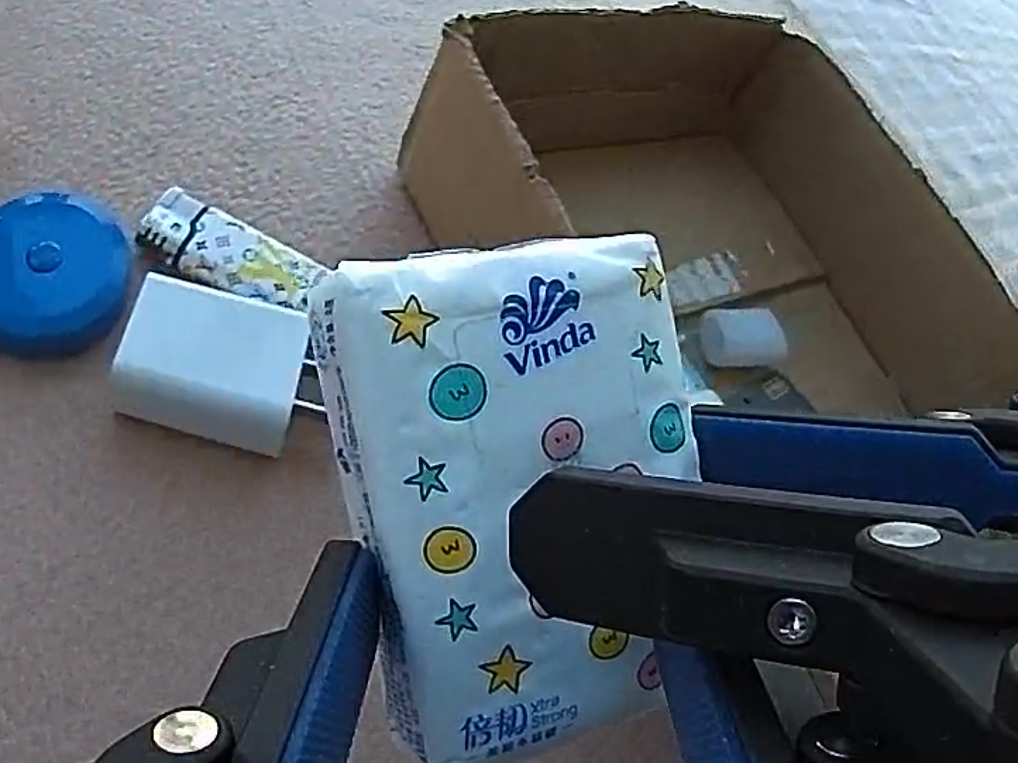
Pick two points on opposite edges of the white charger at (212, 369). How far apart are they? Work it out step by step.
Real span ≈ 3.7 cm
Edges: (194, 434), (233, 294)
Apparent span = √((233 - 194)² + (434 - 294)²) = 145 px
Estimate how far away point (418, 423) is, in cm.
11.3
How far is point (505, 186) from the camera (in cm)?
22.9
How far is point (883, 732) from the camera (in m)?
0.073
